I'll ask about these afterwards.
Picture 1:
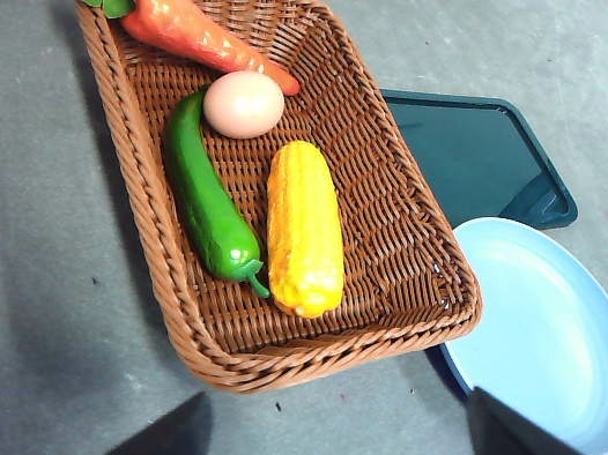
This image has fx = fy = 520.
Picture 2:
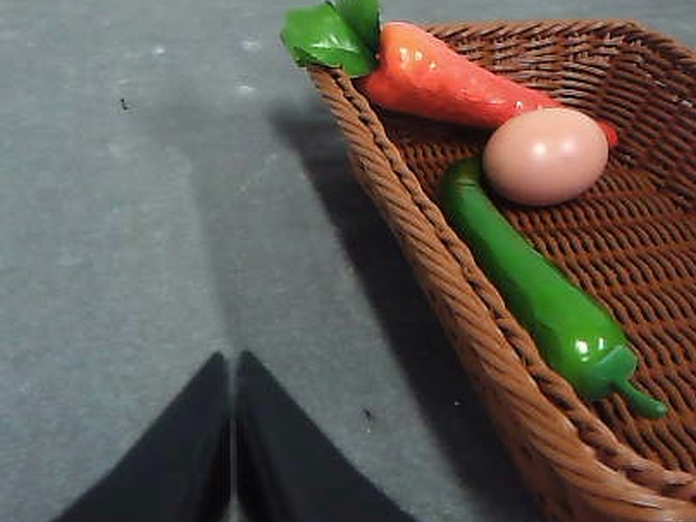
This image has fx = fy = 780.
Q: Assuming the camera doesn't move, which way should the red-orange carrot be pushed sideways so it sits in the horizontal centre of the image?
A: Left
